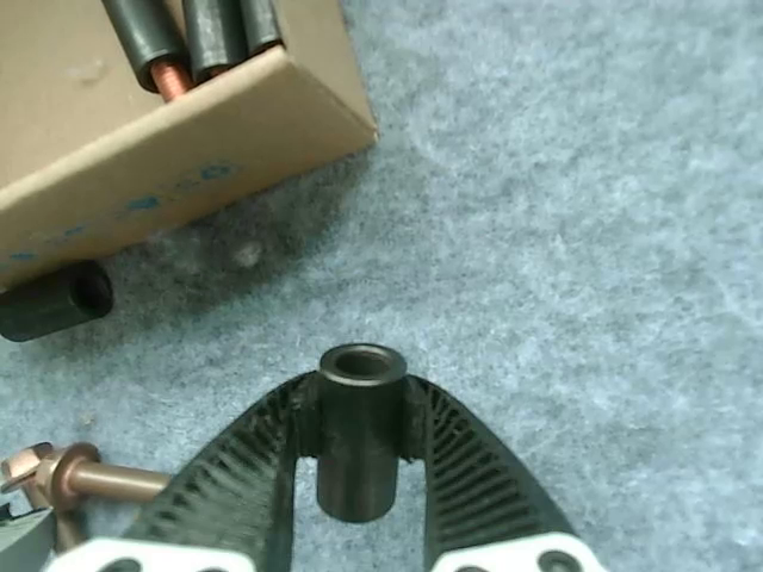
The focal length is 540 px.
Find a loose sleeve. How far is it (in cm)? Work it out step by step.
Position in the image: (54, 302)
Opposite edges: (45, 276), (62, 329)
Apparent size = √((62 − 45)² + (329 − 276)²) = 56 px
Physical size ≈ 1.8 cm
Distance = focal length × physical size ÷ apparent size = 540 × 1.8 ÷ 56 = 17.4 cm
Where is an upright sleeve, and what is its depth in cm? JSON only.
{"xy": [359, 458], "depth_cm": 11.1}
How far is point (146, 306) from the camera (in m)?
0.175
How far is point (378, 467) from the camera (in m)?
0.113
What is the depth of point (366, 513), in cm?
11.5
